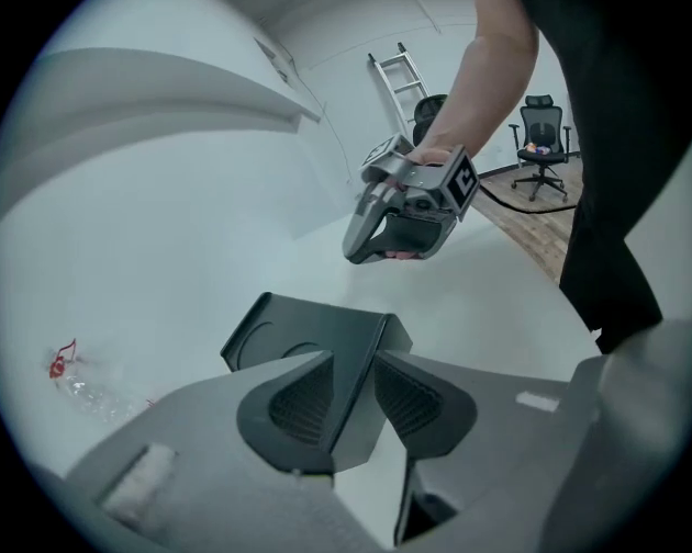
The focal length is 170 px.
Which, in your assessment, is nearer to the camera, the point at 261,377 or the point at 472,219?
the point at 261,377

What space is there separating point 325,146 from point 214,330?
1862mm

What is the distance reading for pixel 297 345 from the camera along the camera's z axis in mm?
160

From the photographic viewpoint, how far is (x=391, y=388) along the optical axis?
9.1cm

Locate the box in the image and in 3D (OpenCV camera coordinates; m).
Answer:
[315,324], at (-0.032, 0.050, 0.170)

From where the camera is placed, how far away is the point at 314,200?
1013 mm

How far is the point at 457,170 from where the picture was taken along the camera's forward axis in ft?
0.407

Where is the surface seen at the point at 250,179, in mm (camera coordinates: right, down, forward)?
(-354, -359, 514)

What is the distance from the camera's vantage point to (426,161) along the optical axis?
6.12 inches

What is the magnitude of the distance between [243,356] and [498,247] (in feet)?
1.315

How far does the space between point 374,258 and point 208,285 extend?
1.171 ft

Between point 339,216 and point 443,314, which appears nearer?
point 443,314

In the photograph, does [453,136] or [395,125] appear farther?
[395,125]

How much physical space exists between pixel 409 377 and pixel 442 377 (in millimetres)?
16

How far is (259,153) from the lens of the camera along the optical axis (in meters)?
0.590

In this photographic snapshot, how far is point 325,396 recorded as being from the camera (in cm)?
9.9

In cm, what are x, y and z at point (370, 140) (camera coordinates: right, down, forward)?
(25.4, -143.6, 144.2)

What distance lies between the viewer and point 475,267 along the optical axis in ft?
0.656
